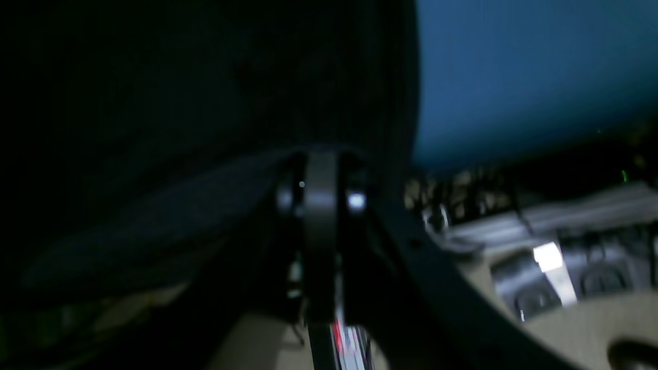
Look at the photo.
Of pixel column 567, row 205 and pixel column 484, row 151, the lower depth value goes to pixel column 484, row 151.
The estimated distance from pixel column 415, row 265 to pixel column 541, row 141 is 149 millimeters.
Along the camera's viewing axis, pixel column 401, row 40 is 200 millimeters out.
Taking depth into account, pixel column 439, row 279 and pixel column 401, row 40 are 158 millimeters apart.
